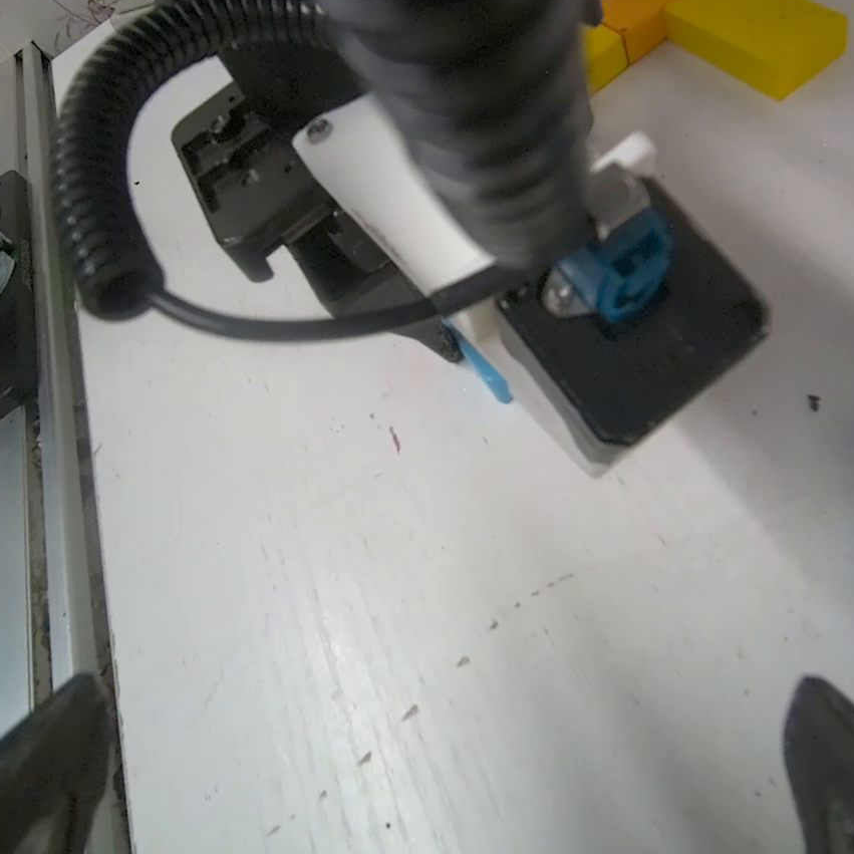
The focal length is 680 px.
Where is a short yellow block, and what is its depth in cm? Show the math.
Position in the image: (743, 24)
Endpoints: (676, 0), (826, 64)
Size in the image = √((826 − 676)² + (64 − 0)²) = 163 px
Actual size ≈ 6.1 cm
Distance from the camera = focal length × actual size / size in the image = 680 × 6.1 / 163 = 25.4 cm
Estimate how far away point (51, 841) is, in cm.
8.5
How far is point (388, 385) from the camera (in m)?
0.241
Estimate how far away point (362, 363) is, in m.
0.251
